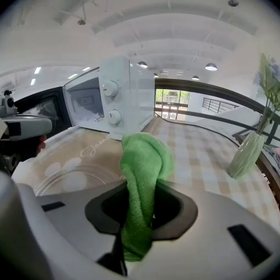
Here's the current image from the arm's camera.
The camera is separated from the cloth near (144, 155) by 9.7 centimeters.
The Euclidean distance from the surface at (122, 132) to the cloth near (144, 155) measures 17.2 centimeters.
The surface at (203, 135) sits 32.1 centimeters from the camera.
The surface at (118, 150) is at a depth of 25.5 centimeters.
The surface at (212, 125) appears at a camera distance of 43.5 centimeters.
